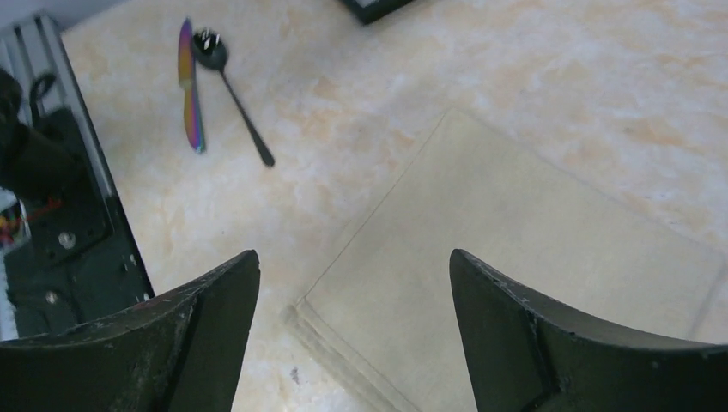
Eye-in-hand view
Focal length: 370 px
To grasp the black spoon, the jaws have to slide left.
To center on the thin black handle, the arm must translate left.
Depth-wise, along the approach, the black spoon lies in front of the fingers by 13.3 in.
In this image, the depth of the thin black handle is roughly 14.8 in.
